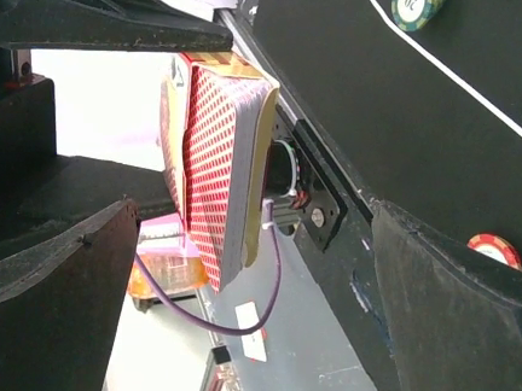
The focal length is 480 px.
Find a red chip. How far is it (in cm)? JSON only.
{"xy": [489, 244], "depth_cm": 29.3}
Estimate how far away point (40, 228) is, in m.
0.174
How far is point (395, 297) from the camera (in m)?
0.121
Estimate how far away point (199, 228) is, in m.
0.162
